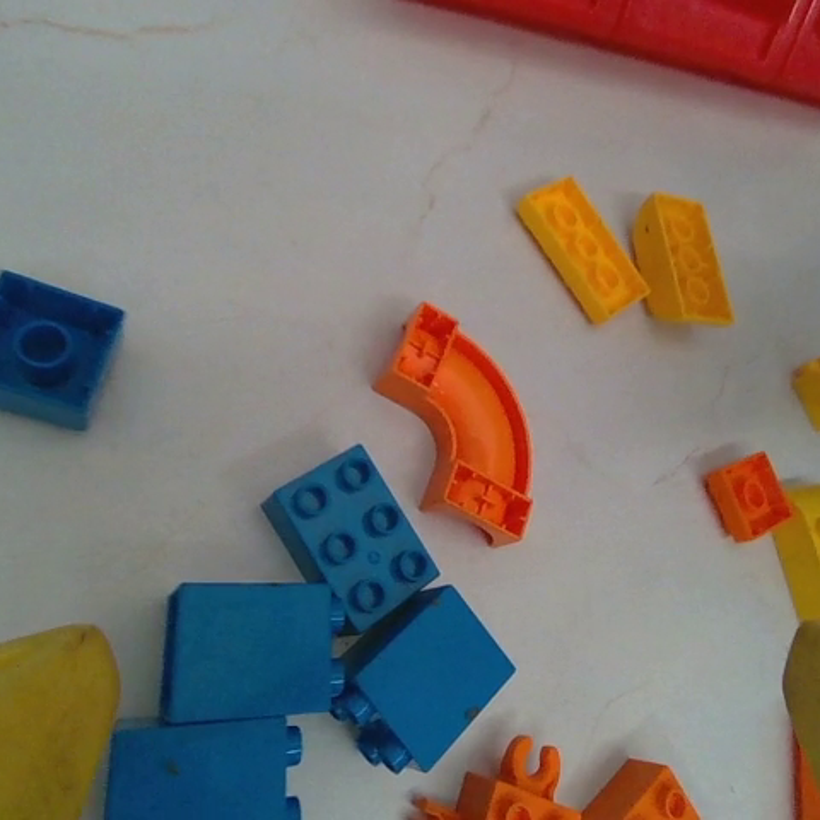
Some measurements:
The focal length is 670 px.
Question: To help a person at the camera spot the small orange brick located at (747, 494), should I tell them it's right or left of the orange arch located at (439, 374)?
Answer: right

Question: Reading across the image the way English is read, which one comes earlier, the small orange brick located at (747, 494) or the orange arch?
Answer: the orange arch

